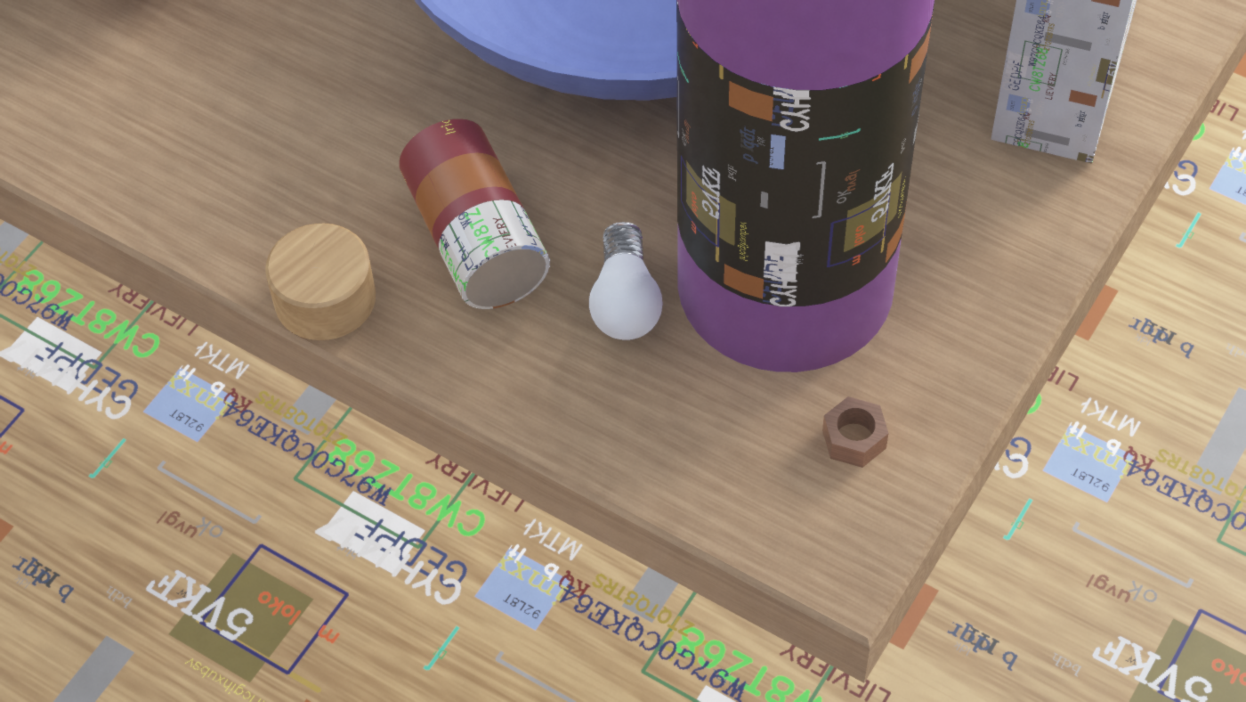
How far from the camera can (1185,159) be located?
5.272 feet

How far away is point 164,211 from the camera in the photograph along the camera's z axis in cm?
81.3

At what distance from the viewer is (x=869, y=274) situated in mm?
737

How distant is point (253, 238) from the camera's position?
2.642 feet

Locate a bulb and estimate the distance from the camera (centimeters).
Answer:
[625, 286], 76.0 centimeters

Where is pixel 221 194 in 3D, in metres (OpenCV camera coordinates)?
(-0.146, -0.057, 0.816)

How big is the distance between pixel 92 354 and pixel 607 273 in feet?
2.784

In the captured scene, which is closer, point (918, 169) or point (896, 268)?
point (896, 268)

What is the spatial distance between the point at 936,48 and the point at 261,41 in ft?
0.839

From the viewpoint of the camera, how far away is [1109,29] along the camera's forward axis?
29.75 inches

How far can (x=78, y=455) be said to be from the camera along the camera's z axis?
58.77 inches

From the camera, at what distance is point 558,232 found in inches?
31.64

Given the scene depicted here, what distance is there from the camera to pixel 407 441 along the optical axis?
4.899 feet

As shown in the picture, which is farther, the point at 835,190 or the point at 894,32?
the point at 835,190

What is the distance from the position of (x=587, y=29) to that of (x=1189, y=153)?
0.867 meters

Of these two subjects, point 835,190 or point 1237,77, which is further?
point 1237,77

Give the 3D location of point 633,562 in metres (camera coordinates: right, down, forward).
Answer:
(0.007, 0.135, 1.440)

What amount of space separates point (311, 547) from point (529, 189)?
0.684 m

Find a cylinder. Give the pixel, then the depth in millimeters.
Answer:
[320, 281], 767 millimeters
